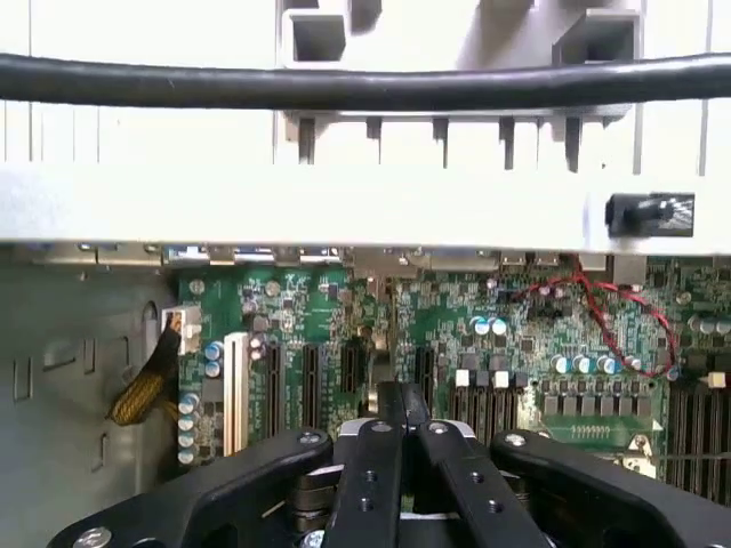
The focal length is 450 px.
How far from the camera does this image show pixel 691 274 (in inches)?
9.78

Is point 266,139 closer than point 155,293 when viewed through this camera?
No

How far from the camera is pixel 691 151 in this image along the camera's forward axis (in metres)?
0.267

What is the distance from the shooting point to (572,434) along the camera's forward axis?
0.249 metres

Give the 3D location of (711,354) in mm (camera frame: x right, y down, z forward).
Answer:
(193, 42, 248)

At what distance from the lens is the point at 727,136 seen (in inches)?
10.53

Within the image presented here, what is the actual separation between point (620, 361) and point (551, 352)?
0.039 m

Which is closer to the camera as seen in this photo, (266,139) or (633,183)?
(633,183)

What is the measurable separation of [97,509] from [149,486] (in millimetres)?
45

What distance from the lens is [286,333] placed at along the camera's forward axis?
0.248 metres

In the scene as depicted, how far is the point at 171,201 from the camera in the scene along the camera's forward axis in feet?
0.306

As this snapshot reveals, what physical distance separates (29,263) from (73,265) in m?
0.015

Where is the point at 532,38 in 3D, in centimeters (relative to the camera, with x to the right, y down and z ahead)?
(9.7, -14.0, 25.8)

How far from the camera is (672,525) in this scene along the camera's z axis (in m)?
0.073

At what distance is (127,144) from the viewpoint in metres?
0.260

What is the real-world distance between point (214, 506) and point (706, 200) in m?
0.120

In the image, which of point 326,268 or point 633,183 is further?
point 326,268

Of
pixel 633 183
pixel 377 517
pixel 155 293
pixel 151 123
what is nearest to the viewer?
pixel 377 517

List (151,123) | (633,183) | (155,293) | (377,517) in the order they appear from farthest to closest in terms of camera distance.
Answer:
(151,123) → (155,293) → (633,183) → (377,517)

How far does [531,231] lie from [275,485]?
0.078m

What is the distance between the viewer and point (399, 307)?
0.814 feet

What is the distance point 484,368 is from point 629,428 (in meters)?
0.090

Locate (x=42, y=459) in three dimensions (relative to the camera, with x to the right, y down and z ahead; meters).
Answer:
(-0.113, 0.063, 0.155)
